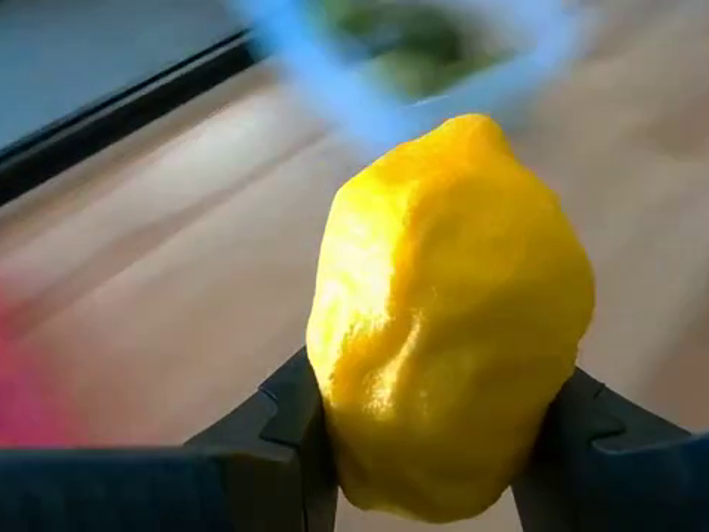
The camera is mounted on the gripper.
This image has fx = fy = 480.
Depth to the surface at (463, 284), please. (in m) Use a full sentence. The camera is separated from the surface at (463, 284) by 0.066 meters.
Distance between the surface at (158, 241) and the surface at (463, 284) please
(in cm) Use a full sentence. A string stretched from the surface at (158, 241) to the surface at (463, 284) would measure 23.8 centimeters.
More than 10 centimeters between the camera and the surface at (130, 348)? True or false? True
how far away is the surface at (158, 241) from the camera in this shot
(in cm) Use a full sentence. The distance from the camera to the surface at (158, 241) is 26.9 centimeters.
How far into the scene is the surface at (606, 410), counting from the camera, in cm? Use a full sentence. The z-distance from the camera to the surface at (606, 410) is 6.5 centimeters.
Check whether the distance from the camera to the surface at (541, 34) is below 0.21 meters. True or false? False
